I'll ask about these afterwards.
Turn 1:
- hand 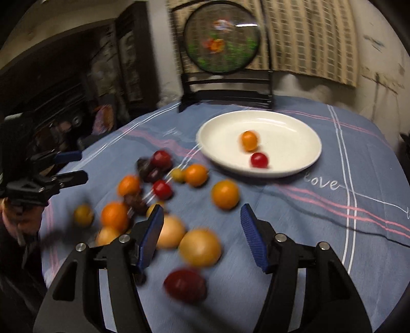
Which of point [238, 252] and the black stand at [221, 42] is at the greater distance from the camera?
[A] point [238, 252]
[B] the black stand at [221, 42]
B
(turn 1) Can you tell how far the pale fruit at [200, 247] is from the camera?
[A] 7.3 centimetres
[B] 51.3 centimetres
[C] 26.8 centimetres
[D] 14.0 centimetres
D
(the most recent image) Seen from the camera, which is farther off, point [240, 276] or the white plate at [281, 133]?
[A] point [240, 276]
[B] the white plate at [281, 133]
B
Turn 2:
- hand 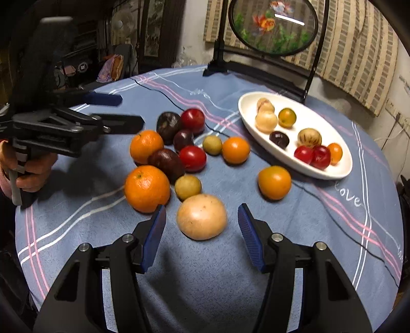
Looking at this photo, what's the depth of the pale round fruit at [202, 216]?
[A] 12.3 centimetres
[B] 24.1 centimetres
A
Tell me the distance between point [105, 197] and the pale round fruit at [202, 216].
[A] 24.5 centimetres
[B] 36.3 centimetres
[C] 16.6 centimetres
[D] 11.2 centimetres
D
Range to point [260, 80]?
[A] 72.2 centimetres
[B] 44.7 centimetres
B
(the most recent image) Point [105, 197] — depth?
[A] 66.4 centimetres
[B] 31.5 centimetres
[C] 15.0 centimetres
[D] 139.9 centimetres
C
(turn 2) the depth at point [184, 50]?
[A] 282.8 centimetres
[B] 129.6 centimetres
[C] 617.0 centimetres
B
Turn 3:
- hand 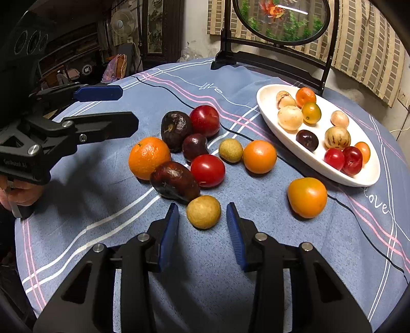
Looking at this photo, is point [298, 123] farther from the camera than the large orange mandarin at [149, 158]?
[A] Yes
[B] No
A
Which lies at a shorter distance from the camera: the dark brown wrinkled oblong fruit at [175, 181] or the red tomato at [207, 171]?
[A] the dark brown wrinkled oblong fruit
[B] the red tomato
A
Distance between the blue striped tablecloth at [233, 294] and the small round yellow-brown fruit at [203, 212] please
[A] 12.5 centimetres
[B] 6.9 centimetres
B
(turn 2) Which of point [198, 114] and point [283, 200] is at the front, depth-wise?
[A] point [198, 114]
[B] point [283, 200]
B
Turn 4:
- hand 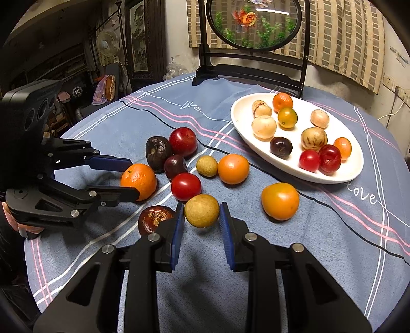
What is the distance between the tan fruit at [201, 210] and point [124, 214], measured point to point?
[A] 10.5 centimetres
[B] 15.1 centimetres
A
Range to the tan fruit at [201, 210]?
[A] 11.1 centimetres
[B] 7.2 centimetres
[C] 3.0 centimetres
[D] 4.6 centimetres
A
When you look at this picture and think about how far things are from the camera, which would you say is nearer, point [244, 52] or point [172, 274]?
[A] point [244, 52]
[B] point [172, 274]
B
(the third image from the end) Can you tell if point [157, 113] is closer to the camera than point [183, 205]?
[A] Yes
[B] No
B
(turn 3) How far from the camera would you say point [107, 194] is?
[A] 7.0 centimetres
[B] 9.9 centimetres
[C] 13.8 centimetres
C
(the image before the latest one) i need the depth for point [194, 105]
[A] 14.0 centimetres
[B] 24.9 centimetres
B
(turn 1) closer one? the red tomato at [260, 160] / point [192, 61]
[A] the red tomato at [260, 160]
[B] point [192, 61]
A
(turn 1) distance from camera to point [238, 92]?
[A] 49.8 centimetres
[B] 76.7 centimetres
A
